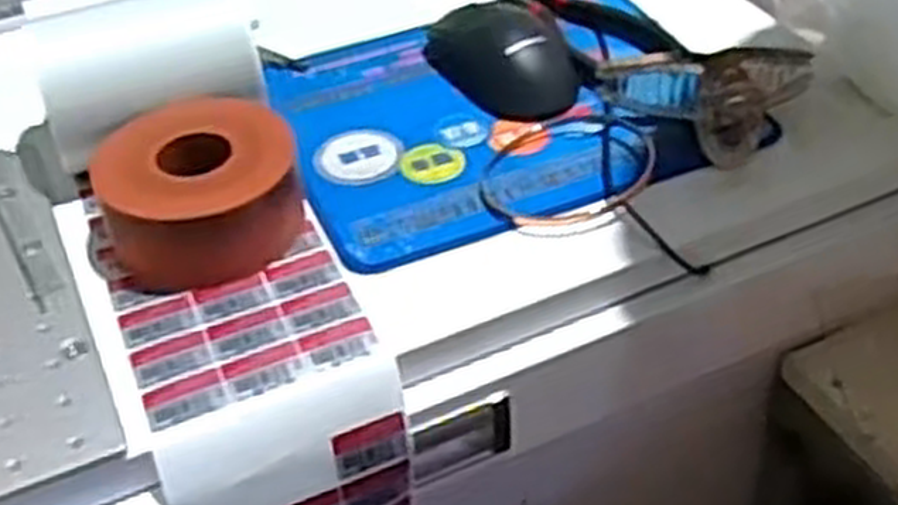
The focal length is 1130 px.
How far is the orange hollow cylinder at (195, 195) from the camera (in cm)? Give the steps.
Endpoints: (92, 194), (303, 194)
Physical span: about 10.7 cm
Span in pixels = 303 - 92 = 211 px
Depth = focal length * physical span / span in pixels = 1130 * 10.7 / 211 = 57.3 cm
